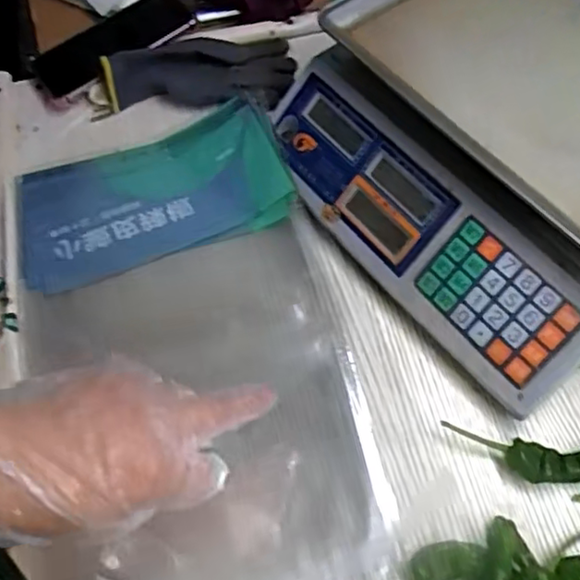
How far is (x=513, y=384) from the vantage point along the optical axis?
44.5 cm

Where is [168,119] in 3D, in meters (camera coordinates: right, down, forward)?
(-0.121, -0.173, 0.638)

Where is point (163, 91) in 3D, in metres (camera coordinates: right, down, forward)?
(-0.128, -0.203, 0.643)

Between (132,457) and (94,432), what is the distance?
22mm

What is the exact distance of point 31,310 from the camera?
21.45 inches

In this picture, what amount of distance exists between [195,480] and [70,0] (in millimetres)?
615

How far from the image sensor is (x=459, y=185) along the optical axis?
1.529 ft

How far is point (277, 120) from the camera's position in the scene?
562 millimetres

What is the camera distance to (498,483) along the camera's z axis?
0.455 metres

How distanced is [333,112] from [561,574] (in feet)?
1.244

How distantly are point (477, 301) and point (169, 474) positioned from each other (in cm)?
24.8

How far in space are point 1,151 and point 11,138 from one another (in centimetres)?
2.5

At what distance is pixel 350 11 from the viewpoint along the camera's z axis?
1.687 ft

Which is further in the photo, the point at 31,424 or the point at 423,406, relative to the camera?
the point at 423,406

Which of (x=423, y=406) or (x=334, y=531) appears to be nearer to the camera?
(x=334, y=531)

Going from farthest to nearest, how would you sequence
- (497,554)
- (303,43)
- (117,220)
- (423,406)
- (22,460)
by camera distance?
(303,43) → (117,220) → (423,406) → (497,554) → (22,460)

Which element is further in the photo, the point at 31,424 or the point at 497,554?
the point at 497,554

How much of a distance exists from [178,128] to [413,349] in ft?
1.045

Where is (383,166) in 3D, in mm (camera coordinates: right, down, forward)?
(76, -101, 504)

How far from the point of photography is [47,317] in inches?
21.34

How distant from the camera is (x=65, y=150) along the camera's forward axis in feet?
2.063

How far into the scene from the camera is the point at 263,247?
1.823 ft

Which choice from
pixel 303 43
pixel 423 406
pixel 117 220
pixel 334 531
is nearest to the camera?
pixel 334 531
